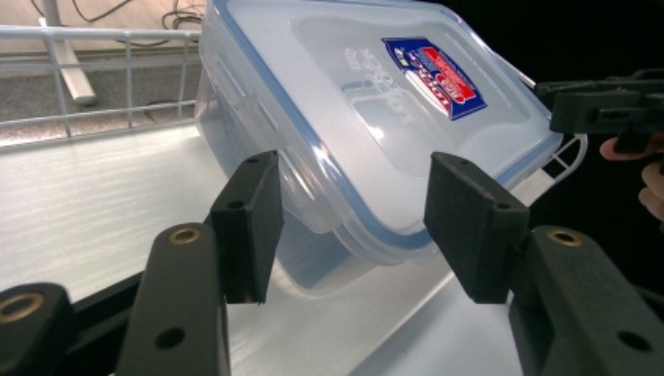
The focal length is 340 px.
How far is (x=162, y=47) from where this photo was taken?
156.5 centimetres

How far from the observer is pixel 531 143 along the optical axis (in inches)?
7.55

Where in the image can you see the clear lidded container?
[353, 118]

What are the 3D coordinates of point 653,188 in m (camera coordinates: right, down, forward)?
(0.221, 0.000, 0.232)

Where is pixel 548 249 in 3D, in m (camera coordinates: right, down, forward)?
(0.044, 0.013, 0.069)

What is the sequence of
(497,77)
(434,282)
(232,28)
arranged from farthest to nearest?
1. (497,77)
2. (434,282)
3. (232,28)

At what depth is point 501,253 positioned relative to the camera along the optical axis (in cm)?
8.0

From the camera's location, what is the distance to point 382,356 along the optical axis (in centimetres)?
35.8

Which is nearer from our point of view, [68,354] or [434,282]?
[68,354]

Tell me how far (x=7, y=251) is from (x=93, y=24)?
178.7 cm

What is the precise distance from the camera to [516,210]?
0.076 m

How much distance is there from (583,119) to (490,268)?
16.3cm

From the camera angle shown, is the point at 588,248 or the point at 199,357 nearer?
the point at 199,357

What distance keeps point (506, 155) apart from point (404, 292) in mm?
88

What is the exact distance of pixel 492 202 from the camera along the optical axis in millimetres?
78

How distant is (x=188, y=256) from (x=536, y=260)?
0.069m

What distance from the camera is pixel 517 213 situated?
7.6cm

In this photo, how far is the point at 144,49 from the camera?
1.510 meters
